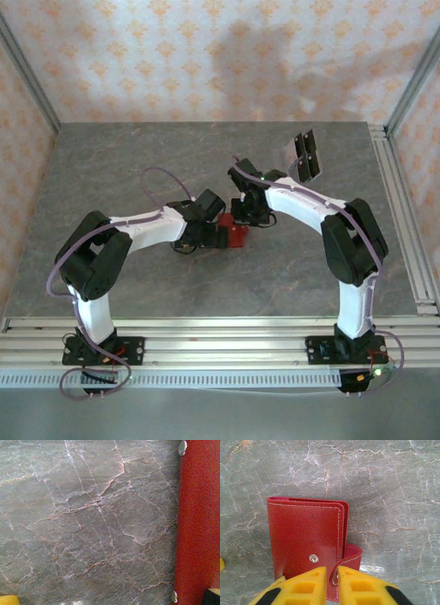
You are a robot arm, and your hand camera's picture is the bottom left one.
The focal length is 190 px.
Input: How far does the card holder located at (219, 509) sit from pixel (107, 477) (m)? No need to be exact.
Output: My estimate is 0.05 m.
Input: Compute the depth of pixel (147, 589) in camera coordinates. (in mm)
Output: That's 100 mm.
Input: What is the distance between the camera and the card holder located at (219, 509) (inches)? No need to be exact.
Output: Looks like 3 in.
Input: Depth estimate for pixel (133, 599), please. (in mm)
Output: It's about 99 mm away.
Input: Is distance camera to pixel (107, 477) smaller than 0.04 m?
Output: nope
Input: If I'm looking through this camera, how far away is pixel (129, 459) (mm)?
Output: Estimated at 90 mm.
